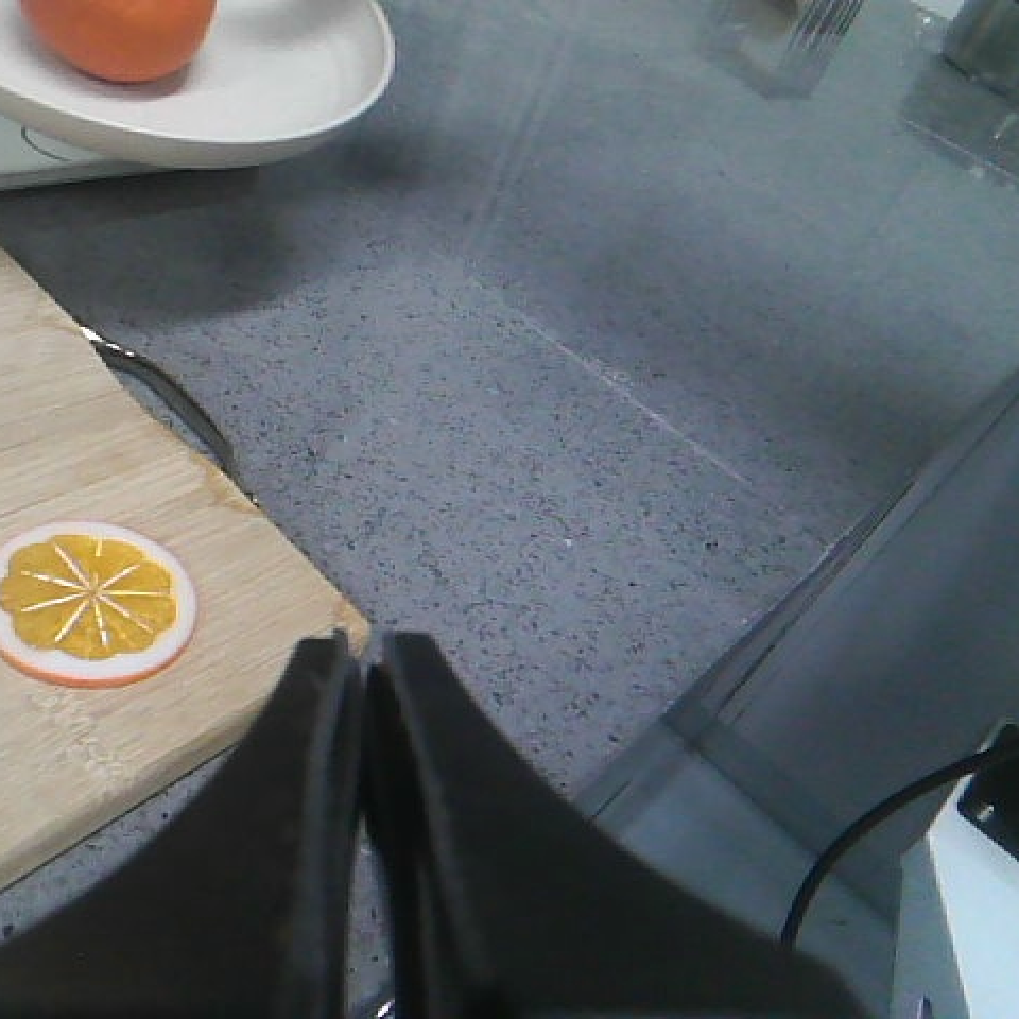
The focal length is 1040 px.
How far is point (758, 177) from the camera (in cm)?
74.3
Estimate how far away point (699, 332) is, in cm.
54.1
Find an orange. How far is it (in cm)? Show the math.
Position in the image: (117, 41)
Opposite edges: (43, 41), (202, 41)
Size in the image = 202 - 43 = 159 px
Real size ≈ 6.1 cm
Distance = focal length * real size / size in the image = 1040 * 6.1 / 159 = 39.9 cm
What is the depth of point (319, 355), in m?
0.434
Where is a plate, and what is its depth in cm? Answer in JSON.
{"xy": [283, 73], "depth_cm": 45.0}
